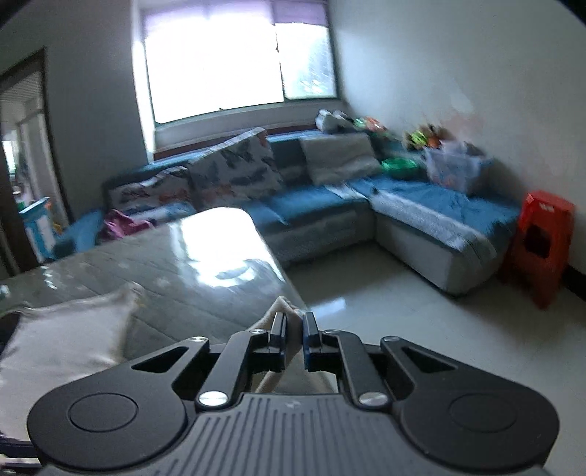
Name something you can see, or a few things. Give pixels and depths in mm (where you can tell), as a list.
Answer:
- blue corner sofa [330, 205]: 1586 mm
- garment [62, 337]
- red stool [538, 245]
- pale tiled floor [421, 322]: 1140 mm

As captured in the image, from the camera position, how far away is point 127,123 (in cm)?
163.6

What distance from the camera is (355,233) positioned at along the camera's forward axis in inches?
66.59

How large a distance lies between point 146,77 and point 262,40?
1313 millimetres

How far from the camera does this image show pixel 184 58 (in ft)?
6.976

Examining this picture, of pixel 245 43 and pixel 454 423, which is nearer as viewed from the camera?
pixel 454 423

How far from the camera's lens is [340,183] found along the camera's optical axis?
1949 mm

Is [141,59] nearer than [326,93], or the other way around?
[141,59]

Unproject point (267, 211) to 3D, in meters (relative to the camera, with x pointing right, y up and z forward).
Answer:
(-0.157, 0.247, 1.620)

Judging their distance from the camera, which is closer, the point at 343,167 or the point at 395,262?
the point at 395,262

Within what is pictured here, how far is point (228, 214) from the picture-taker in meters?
0.630

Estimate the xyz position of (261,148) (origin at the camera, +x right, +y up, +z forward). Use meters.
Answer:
(-0.241, 0.774, 1.897)

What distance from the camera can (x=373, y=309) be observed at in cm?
127.3

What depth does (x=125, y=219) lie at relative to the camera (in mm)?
1487

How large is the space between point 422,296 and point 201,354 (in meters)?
1.415

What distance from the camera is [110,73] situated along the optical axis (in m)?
1.389

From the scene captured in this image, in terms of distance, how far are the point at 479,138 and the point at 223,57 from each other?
2.558 metres

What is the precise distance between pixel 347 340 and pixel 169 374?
6.5 cm
